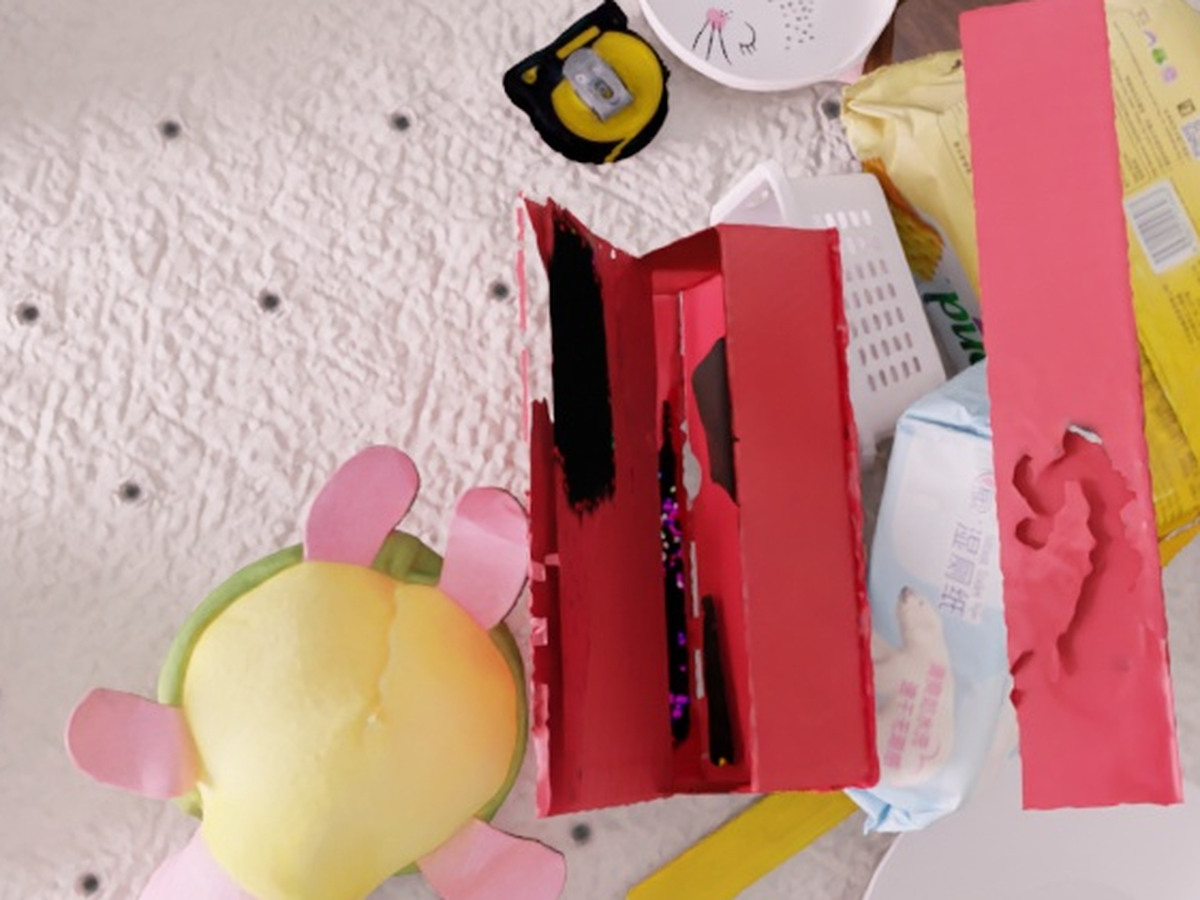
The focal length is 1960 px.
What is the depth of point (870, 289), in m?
0.785
